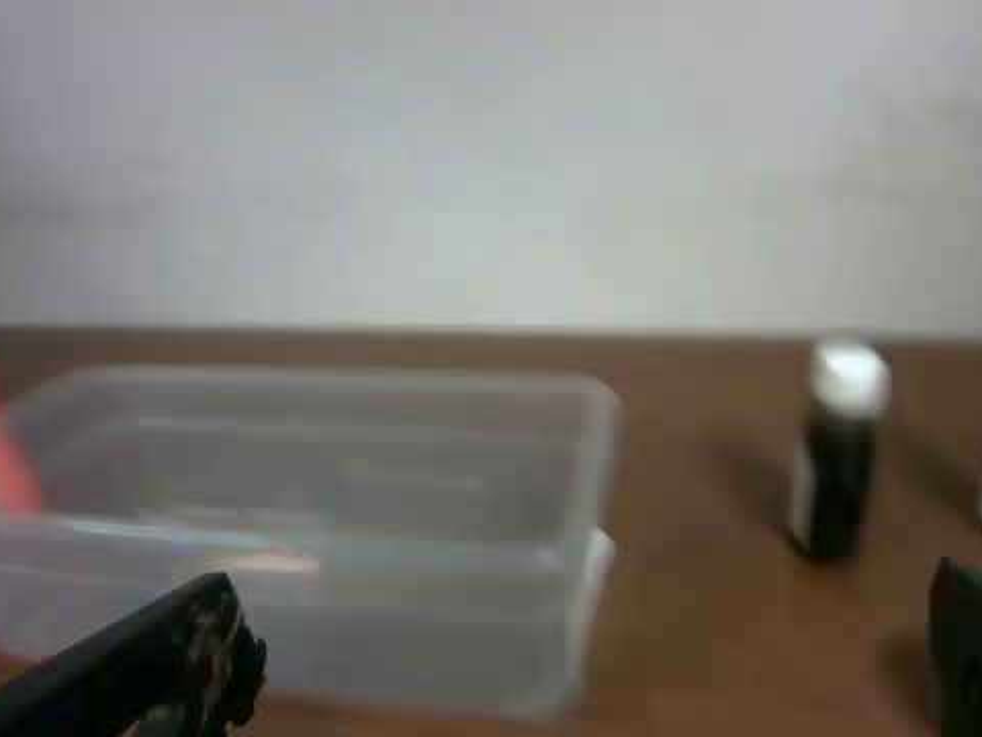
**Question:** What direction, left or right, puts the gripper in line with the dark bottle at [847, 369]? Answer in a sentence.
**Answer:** Horizontally, the dark bottle at [847, 369] is offset from the gripper to the right.

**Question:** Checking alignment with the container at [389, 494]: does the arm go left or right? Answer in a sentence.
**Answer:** Relative to the end effector, the container at [389, 494] falls on the left.

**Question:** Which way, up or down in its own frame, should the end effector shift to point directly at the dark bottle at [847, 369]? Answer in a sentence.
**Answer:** In the end effector's frame, pointing straight at the dark bottle at [847, 369] requires the gripper to move down.

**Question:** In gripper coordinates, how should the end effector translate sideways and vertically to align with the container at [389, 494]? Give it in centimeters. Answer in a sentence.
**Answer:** To line the gripper up with the container at [389, 494] in its own frame, it should move 9.9 centimeters to the left and 15.5 centimeters down.

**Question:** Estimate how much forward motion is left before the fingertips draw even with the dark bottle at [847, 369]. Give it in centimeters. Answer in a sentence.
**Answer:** The approach depth from the fingertips to the dark bottle at [847, 369] is about 20.8 centimeters.

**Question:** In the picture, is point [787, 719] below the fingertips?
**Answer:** Yes.

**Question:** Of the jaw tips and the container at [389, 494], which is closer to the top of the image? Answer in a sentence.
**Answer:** The container at [389, 494] is nearer the top of the image than the jaw tips.

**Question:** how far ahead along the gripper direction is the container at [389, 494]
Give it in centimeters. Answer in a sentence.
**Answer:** The gripper's remaining advance to be level with the container at [389, 494] is 24.5 centimeters.

